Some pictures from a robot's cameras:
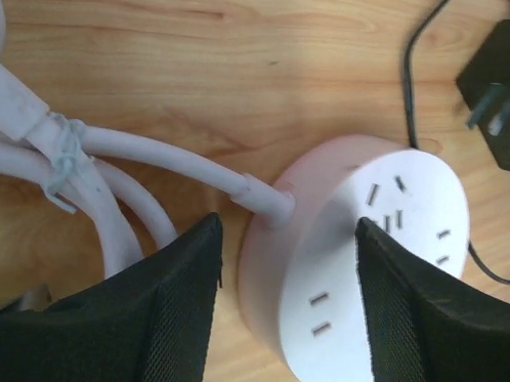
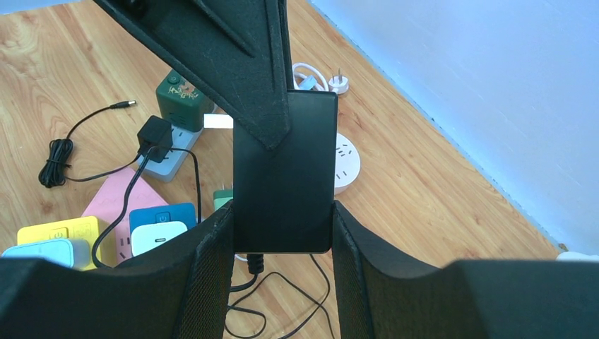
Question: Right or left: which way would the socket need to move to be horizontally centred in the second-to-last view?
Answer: left

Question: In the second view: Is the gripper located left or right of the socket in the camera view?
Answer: right

